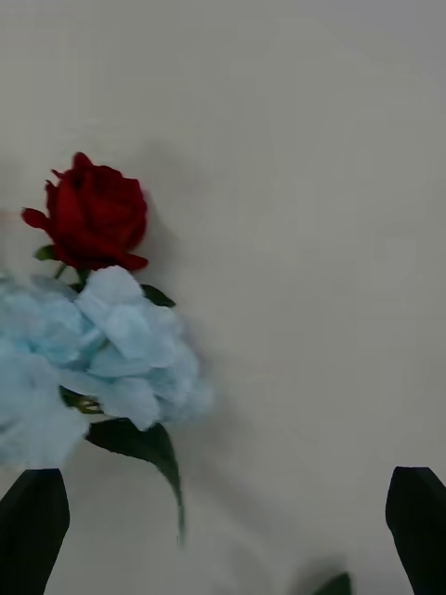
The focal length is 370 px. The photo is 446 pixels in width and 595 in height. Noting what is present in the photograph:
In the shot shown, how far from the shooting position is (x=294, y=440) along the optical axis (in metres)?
0.26

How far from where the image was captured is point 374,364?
0.24 metres

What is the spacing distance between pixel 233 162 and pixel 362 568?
294 mm

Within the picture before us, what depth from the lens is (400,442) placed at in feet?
0.77

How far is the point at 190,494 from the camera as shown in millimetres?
280

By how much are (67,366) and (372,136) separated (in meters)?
0.24

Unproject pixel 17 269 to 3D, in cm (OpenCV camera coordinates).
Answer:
(-18.2, -2.7, 32.8)

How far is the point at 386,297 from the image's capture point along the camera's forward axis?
23.6 centimetres

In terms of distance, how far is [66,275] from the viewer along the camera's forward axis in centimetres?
31.1

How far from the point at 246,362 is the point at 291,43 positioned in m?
0.23

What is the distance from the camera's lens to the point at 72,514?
0.31m

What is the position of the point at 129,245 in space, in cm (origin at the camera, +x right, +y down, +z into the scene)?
(-6.5, -3.9, 26.9)

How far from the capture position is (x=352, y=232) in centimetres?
24.1

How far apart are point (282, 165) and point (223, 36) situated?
0.11 meters

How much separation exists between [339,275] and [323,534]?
0.586ft

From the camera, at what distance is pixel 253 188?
261 mm

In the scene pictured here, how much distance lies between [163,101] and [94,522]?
1.150ft

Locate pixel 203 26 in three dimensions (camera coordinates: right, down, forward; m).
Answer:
(-0.011, -0.204, 0.271)
